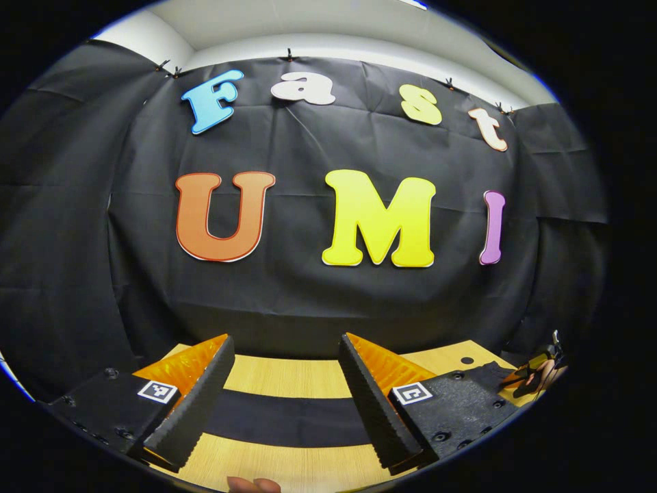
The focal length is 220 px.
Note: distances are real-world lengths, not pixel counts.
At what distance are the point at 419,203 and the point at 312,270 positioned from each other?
1.331 ft

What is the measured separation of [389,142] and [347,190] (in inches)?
10.62

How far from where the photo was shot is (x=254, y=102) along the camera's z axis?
60.4 centimetres

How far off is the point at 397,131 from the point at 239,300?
816mm

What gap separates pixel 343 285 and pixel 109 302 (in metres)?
0.807

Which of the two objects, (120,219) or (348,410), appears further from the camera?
(120,219)

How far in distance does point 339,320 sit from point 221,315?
0.348 metres

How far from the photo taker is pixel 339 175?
0.602 meters

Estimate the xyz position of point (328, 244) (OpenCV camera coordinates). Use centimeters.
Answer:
(0.1, -0.5, 60.0)

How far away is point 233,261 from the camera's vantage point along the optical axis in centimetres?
56.3

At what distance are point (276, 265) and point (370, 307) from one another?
30.8cm

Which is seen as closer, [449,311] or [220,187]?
[220,187]

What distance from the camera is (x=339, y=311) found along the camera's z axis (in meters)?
0.607

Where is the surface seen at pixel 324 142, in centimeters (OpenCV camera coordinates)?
(0.0, -37.3, 62.2)

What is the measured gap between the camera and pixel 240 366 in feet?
1.737

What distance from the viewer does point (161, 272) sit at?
529 mm

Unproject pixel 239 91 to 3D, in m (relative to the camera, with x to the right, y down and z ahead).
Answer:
(-0.306, -0.688, 0.591)

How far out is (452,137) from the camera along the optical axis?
0.681m

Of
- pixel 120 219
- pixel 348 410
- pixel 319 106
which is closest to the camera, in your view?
pixel 348 410

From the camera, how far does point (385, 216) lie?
2.037ft

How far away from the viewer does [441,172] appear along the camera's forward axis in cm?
66.0

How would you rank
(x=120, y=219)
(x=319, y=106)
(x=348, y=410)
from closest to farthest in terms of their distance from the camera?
(x=348, y=410) < (x=120, y=219) < (x=319, y=106)

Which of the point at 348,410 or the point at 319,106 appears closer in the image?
the point at 348,410
